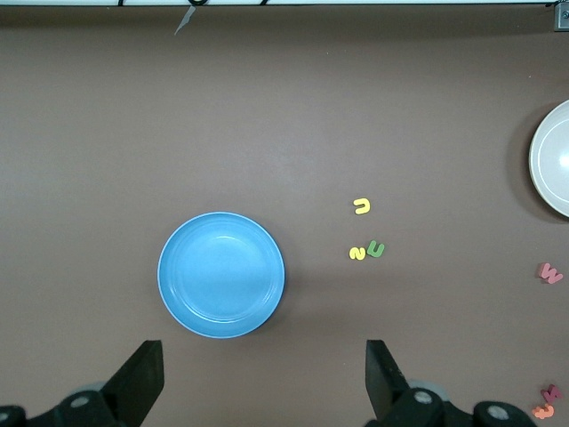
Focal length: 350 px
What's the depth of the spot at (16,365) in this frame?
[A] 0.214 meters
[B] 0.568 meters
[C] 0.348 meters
[B]
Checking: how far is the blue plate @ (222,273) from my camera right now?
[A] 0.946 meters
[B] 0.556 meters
[B]
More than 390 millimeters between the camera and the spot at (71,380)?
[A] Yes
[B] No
[A]
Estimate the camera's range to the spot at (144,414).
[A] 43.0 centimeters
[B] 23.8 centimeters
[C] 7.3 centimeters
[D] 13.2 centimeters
[D]
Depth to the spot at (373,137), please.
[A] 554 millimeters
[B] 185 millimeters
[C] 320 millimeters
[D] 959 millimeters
[A]
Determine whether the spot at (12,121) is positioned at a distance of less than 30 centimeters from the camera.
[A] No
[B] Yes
[A]
